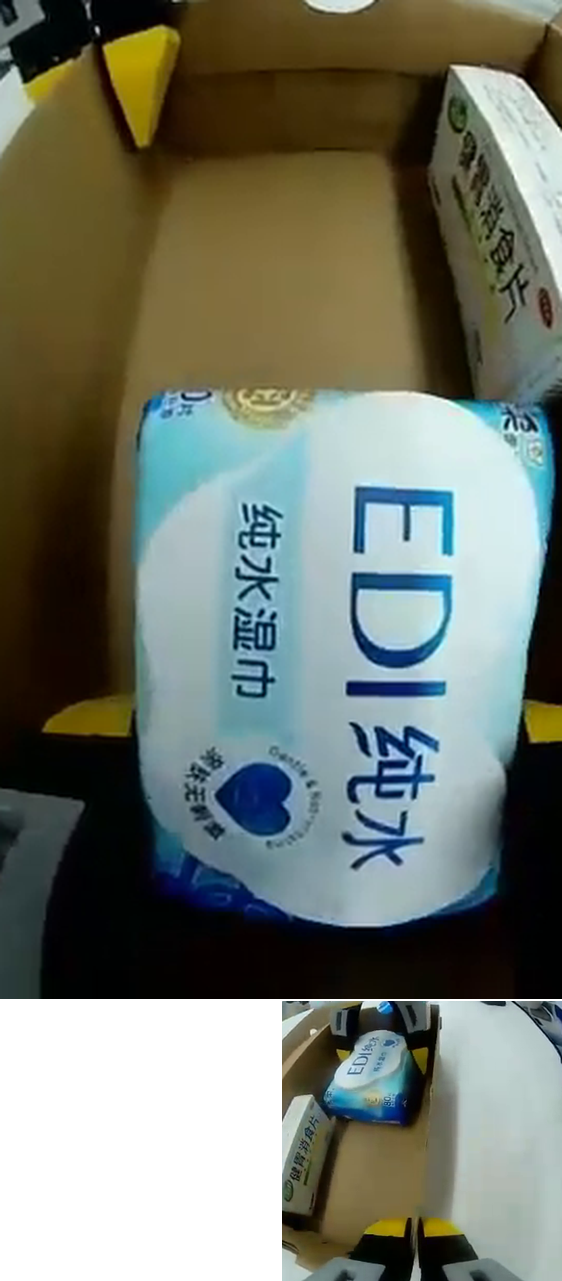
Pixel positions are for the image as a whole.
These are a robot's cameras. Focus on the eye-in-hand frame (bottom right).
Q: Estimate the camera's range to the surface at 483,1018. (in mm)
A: The surface at 483,1018 sits about 340 mm away.
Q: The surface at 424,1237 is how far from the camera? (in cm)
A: Its depth is about 7.8 cm.
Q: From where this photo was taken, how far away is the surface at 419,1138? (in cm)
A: 19.4 cm from the camera.
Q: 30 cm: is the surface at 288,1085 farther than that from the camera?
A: No
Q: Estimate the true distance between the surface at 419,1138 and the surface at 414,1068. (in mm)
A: roughly 86 mm
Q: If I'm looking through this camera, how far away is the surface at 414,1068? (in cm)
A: Close to 20.1 cm.
